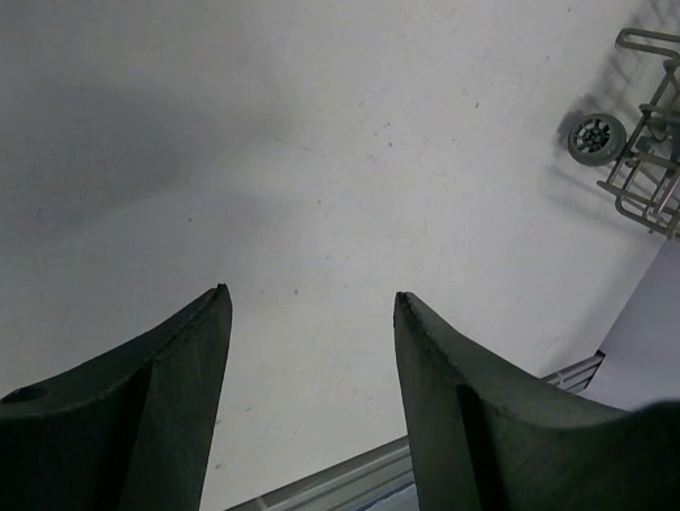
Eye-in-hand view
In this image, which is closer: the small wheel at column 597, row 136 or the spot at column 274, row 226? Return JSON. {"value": "spot at column 274, row 226"}
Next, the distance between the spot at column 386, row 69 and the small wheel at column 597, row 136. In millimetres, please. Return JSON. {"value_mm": 189}
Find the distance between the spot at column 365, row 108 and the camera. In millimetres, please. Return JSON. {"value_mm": 228}
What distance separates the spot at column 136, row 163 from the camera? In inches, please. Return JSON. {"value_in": 6.8}
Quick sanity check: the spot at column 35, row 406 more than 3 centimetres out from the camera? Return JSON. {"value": true}
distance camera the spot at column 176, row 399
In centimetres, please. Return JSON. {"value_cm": 10.0}
